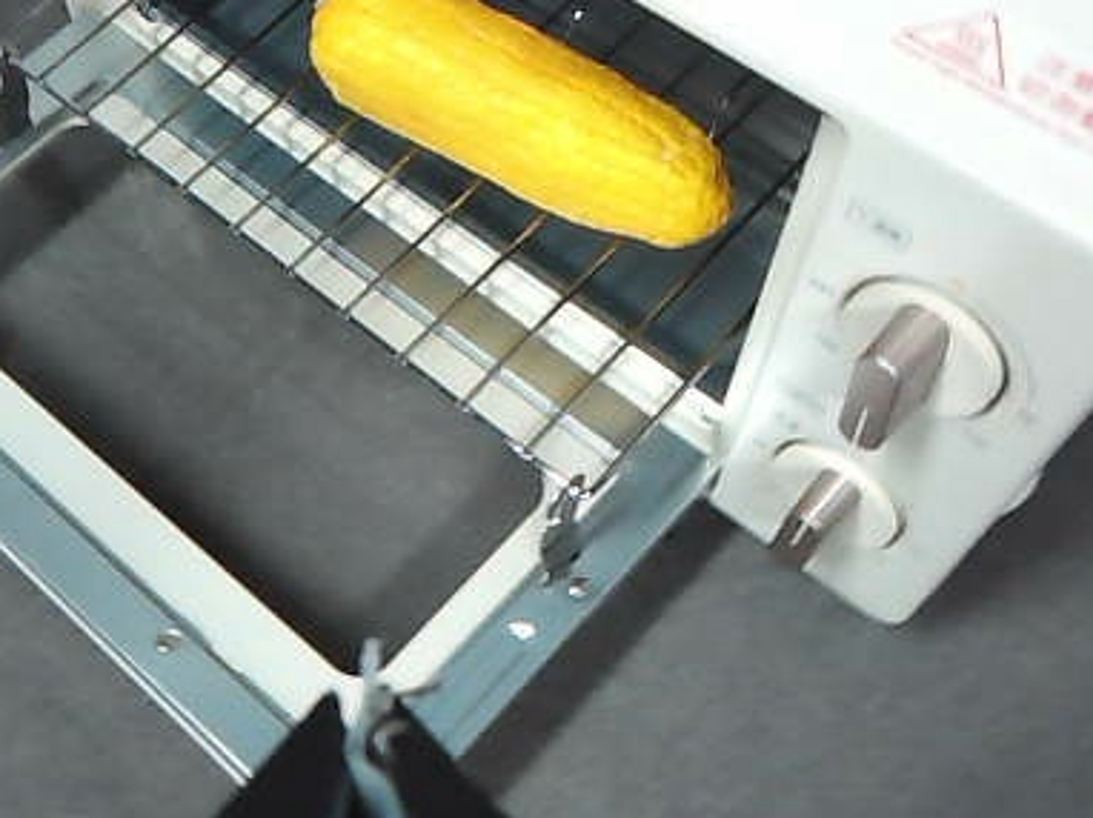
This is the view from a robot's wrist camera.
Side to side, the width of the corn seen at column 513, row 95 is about 4.1 centimeters.
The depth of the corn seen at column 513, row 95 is 35.6 centimeters.
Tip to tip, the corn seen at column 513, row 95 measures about 13.3 centimeters.
